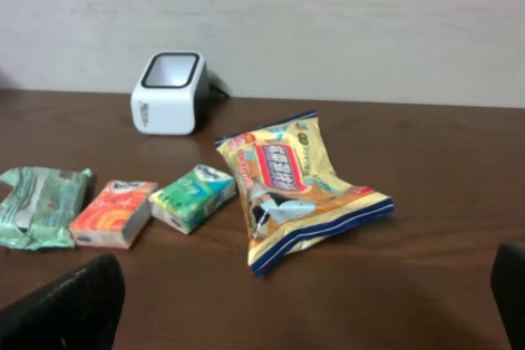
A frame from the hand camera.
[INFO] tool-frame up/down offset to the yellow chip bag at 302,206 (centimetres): down: 9.2
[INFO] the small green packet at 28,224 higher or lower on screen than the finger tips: higher
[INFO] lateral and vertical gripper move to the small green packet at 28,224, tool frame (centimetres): left: 23.5, down: 11.4
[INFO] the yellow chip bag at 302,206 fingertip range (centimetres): 19.9
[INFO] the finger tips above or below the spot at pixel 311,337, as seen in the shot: above
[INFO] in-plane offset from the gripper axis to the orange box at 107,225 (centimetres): left: 17.0, down: 11.9
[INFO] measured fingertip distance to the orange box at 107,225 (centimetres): 27.9
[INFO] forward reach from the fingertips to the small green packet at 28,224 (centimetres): 18.0
